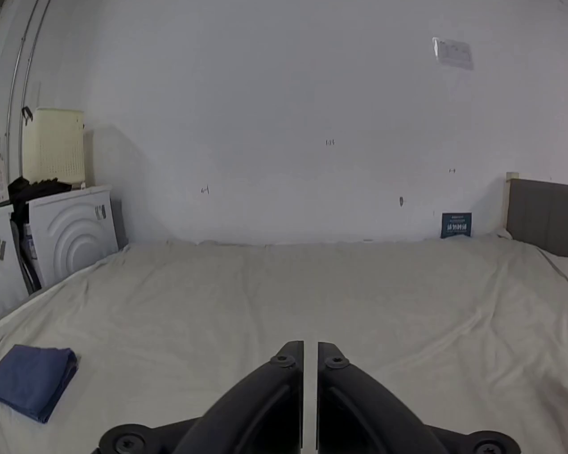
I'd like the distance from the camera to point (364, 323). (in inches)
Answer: 19.2 in.
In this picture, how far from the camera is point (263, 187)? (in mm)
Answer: 1217 mm.
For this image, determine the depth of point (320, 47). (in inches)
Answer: 40.1 in.
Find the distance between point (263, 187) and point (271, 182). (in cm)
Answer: 4.5 cm.
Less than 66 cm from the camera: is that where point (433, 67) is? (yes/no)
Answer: No.
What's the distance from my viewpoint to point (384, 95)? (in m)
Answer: 1.022 m.
